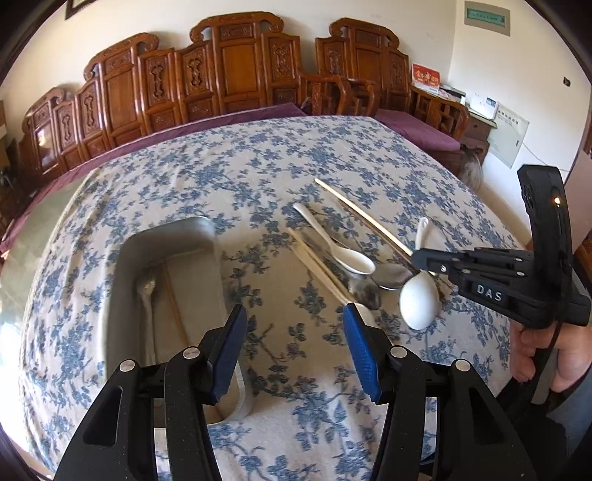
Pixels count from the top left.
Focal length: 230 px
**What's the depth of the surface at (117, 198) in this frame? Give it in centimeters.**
36.0 centimeters.

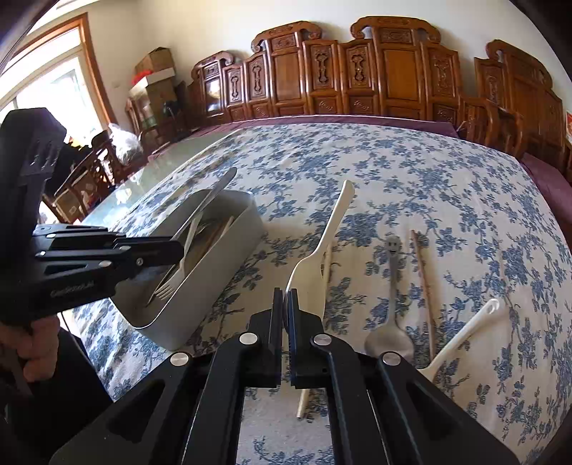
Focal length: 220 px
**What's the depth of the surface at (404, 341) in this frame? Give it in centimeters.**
15.2 centimeters.

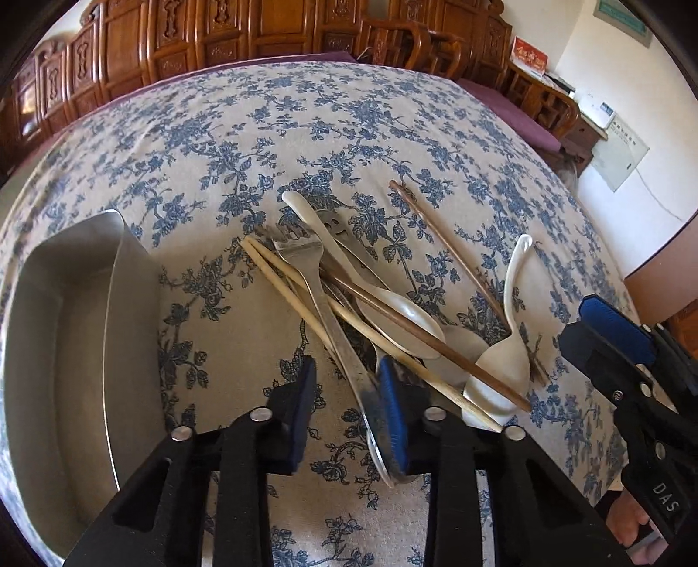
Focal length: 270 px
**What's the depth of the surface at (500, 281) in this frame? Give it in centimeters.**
18.9 centimeters.

